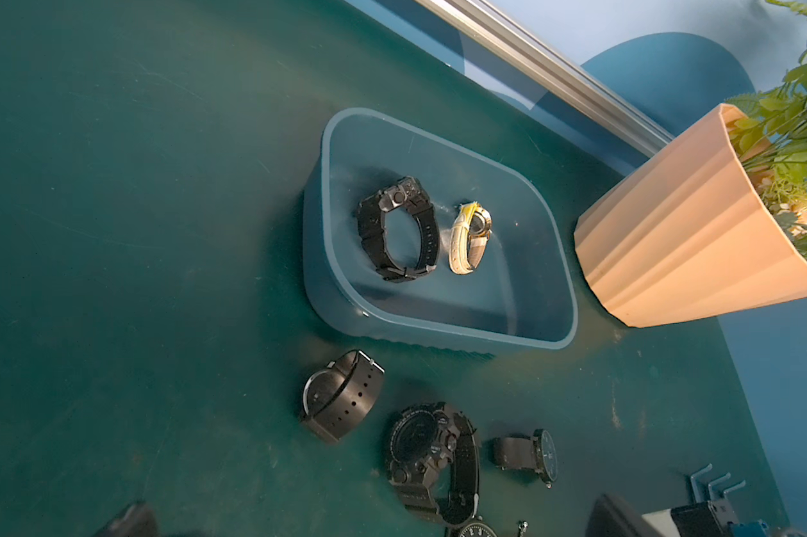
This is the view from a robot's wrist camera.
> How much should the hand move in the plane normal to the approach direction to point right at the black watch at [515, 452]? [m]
0.108 metres to the right, 0.192 metres down.
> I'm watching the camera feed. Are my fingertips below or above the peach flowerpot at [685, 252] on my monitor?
Below.
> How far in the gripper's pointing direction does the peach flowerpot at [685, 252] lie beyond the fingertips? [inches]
12.1 inches.
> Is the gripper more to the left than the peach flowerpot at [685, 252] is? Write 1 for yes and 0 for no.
1
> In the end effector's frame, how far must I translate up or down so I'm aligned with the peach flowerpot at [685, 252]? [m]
0.104 metres down.
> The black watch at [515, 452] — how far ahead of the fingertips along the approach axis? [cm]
16.5 centimetres.
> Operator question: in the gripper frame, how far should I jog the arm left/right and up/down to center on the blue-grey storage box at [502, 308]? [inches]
4.7 inches to the right, 5.6 inches down.
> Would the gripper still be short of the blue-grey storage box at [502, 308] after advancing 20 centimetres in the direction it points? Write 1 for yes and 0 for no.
1
